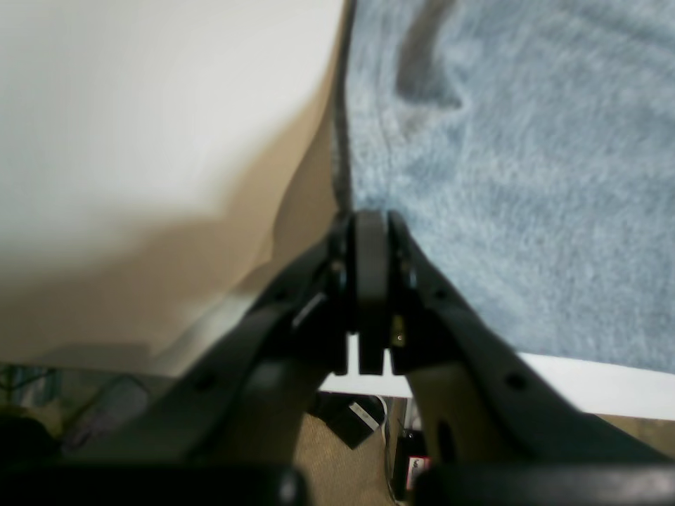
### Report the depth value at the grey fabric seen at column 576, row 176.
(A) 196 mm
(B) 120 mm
(A) 196 mm

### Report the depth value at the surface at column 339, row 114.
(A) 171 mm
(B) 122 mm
(A) 171 mm

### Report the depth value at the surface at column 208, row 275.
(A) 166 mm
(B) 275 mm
(A) 166 mm

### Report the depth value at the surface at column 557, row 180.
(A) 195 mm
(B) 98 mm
(A) 195 mm

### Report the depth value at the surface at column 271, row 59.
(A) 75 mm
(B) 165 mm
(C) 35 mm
(B) 165 mm

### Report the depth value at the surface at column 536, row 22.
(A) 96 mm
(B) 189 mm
(B) 189 mm

